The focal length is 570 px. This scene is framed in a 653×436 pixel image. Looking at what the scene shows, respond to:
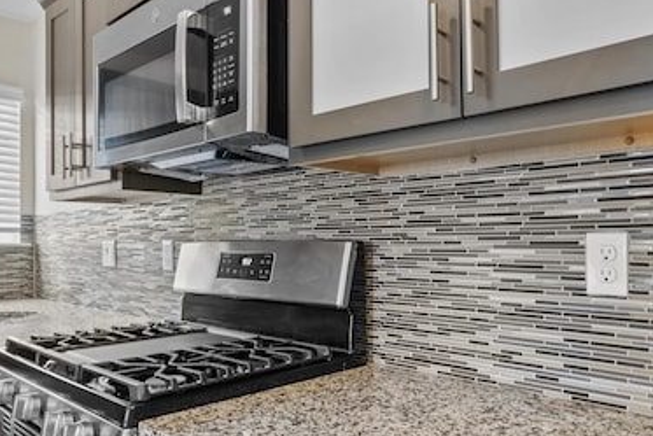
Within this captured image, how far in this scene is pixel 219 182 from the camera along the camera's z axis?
2051 mm

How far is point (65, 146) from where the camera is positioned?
2.20 m

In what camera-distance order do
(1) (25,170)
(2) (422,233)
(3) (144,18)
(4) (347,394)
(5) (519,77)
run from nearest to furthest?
(5) (519,77) → (4) (347,394) → (2) (422,233) → (3) (144,18) → (1) (25,170)

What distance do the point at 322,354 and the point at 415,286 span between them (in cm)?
29

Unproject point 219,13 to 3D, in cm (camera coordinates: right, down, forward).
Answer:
(-26, -48, 140)

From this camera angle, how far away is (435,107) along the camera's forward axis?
985 mm

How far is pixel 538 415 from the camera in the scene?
1.04 metres

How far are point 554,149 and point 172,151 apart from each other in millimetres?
947

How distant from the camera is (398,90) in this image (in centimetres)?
104

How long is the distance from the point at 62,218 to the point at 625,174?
9.05 ft

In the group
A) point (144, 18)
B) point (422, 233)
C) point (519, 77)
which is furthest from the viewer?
point (144, 18)

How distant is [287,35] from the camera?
1.34 meters

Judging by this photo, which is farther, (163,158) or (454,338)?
(163,158)

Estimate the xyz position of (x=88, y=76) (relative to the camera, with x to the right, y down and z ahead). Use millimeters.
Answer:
(-883, -519, 2153)

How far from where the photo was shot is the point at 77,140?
7.09ft

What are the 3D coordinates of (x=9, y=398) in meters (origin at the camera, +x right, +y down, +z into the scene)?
(-0.80, 0.46, 1.40)

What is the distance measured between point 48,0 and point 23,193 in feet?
4.20

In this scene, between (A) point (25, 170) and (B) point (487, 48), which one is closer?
(B) point (487, 48)

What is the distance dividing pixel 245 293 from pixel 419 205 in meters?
0.61

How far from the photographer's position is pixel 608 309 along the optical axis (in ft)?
3.61

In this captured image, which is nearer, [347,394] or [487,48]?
[487,48]

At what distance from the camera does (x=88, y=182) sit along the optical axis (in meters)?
2.07

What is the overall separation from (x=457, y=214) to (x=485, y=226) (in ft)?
0.26
